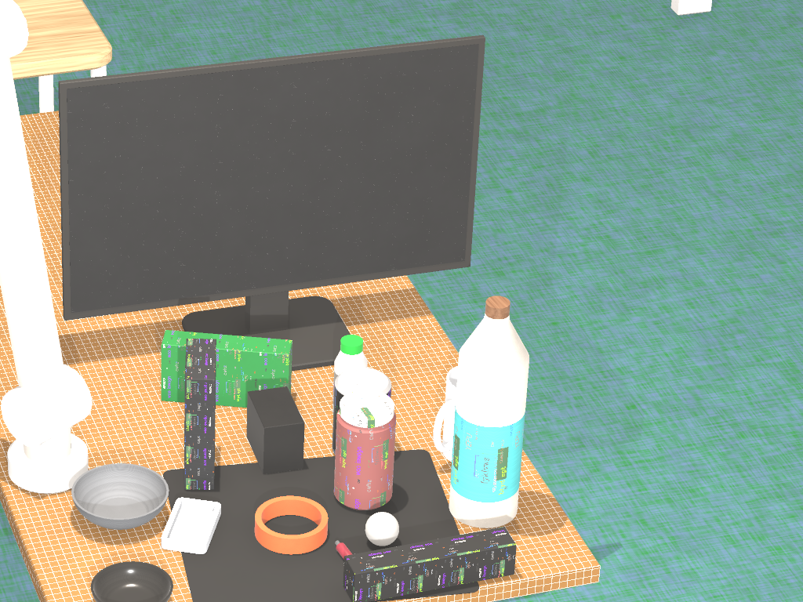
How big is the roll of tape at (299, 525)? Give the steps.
Physical span ~ 9.0 cm
Endpoints: (255, 525), (327, 525)
Span in pixels = 327 - 255 = 72 px
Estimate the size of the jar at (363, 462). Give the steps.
Physical span ~ 15.5 cm
Endpoints: (362, 510), (367, 390)
Span in pixels = sqrt((367 - 362)**2 + (510 - 390)**2) = 120 px
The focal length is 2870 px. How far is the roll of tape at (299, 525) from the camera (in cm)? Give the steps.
Depth = focal length * physical span / span in pixels = 2870 * 9.0 / 72 = 358.8 cm
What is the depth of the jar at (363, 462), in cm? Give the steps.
Depth = focal length * physical span / span in pixels = 2870 * 15.5 / 120 = 370.7 cm
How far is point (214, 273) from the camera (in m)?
3.917
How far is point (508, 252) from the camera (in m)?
5.456
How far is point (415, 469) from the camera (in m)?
3.756
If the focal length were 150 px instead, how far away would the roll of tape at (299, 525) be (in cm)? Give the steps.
Depth = focal length * physical span / span in pixels = 150 * 9.0 / 72 = 18.8 cm
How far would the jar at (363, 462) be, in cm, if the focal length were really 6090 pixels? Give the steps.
Depth = focal length * physical span / span in pixels = 6090 * 15.5 / 120 = 786.6 cm
